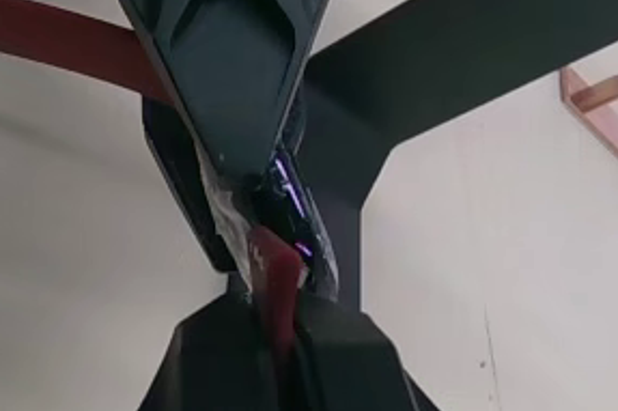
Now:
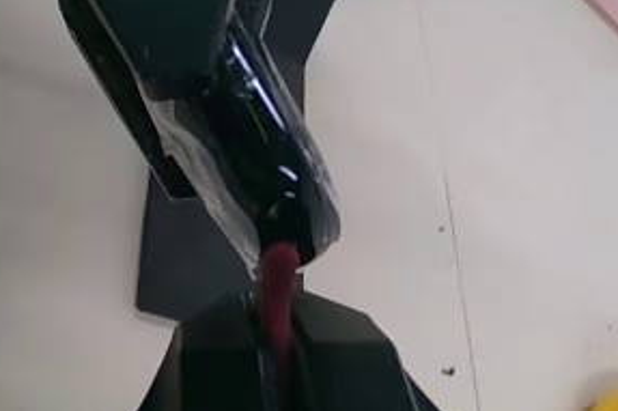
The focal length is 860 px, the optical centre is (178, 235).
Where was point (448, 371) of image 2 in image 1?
out of view
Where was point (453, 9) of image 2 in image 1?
[489, 157]
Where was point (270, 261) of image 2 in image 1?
on the gripper
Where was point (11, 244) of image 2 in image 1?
[106, 368]
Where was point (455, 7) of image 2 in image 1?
[491, 155]
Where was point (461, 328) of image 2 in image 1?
out of view
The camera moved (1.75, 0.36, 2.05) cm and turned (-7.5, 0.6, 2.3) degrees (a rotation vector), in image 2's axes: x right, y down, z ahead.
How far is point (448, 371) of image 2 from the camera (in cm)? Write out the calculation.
In image 1: out of view, so can't triangulate
Depth by eye ≈ 27.6 cm
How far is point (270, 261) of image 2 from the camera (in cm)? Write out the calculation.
In image 1: it moves with the camera, so can't triangulate
Depth by eye ≈ 8.1 cm
